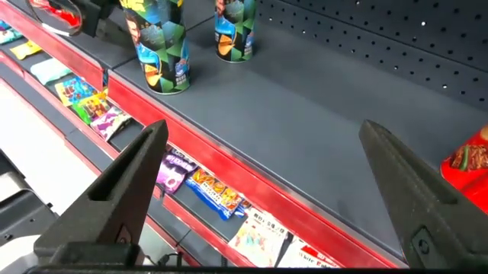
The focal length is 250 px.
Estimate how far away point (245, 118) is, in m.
0.335
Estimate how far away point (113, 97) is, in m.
0.399
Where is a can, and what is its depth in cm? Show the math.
Position in the image: (241, 40)
Edges: (215, 31), (253, 31)
Apparent size = 253 - 215 = 38 px
Physical size ≈ 5.8 cm
Distance from the camera = focal length · physical size / apparent size = 250 · 5.8 / 38 = 38.2 cm
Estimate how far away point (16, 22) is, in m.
0.517
